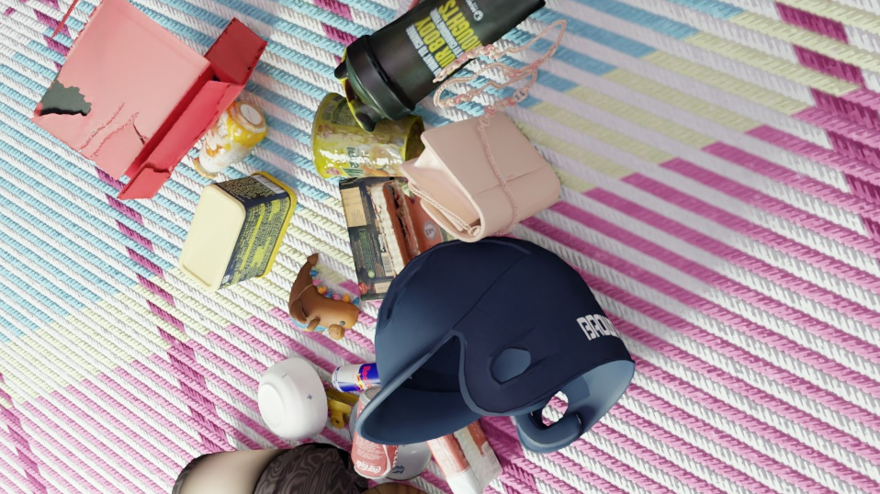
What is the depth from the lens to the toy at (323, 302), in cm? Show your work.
Opposite edges: (301, 267), (356, 324)
Physical size across the line of sight ≈ 9.8 cm
Apparent size = √((356 - 301)² + (324 - 267)²) = 79 px
Focal length ≈ 840 px
Distance from the camera = focal length · physical size / apparent size = 840 · 9.8 / 79 = 104.2 cm
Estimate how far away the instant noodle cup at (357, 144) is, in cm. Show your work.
Opposite edges: (311, 130), (424, 130)
Physical size across the line of sight ≈ 12.7 cm
Apparent size = 424 - 311 = 113 px
Distance from the camera = focal length · physical size / apparent size = 840 · 12.7 / 113 = 94.4 cm
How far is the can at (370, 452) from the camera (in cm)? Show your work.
Opposite edges: (360, 394), (384, 478)
Physical size across the line of sight ≈ 10.2 cm
Apparent size = √((384 - 360)² + (478 - 394)²) = 87 px
Distance from the camera = focal length · physical size / apparent size = 840 · 10.2 / 87 = 98.5 cm
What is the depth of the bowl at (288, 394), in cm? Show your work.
Opposite edges: (291, 357), (291, 441)
Physical size across the line of sight ≈ 10.7 cm
Apparent size = 441 - 357 = 84 px
Distance from the camera = focal length · physical size / apparent size = 840 · 10.7 / 84 = 107.0 cm
